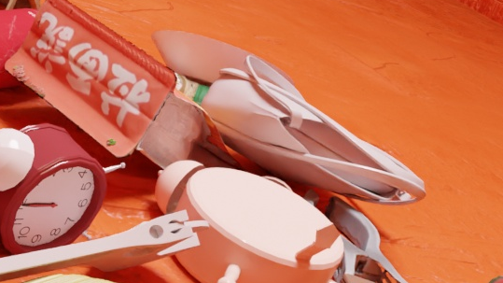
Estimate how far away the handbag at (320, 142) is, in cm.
79.6
